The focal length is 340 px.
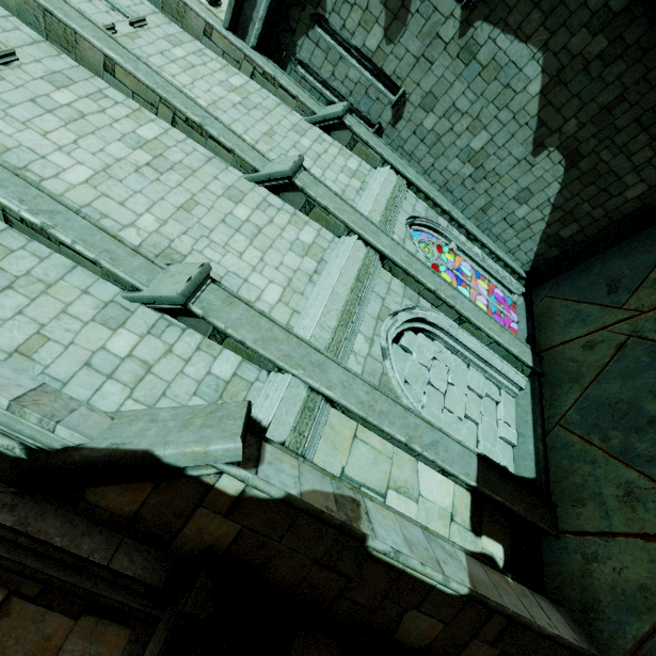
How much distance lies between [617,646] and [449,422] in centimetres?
352

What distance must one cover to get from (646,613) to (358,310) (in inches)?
221

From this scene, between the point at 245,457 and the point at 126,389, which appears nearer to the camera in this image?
the point at 245,457

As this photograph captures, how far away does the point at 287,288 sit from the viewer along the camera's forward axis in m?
5.70

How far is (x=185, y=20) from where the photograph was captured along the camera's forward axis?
7801mm

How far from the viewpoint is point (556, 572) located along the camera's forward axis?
18.3ft

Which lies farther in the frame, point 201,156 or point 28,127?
point 201,156

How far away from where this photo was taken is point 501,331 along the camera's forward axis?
7798mm

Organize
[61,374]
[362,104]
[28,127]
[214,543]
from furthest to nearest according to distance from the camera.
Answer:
1. [362,104]
2. [28,127]
3. [61,374]
4. [214,543]

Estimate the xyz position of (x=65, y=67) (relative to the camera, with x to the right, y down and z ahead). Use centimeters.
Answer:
(-449, -444, 580)

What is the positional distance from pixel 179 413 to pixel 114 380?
95 centimetres

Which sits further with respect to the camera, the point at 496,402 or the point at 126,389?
the point at 496,402

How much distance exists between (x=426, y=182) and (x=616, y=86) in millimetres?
3951

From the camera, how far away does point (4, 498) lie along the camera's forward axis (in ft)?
9.58

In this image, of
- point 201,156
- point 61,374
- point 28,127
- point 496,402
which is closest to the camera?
point 61,374

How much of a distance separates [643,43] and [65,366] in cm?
1048

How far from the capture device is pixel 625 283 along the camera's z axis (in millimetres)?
7505

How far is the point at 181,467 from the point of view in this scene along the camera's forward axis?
3.12m

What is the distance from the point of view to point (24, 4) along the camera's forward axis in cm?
554

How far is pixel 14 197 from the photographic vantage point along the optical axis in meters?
3.98

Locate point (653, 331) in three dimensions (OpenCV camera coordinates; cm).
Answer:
(611, 6, 644)

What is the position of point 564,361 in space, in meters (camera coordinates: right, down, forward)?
(5.29, 0.74, 7.66)

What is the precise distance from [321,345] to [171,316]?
2.13 meters
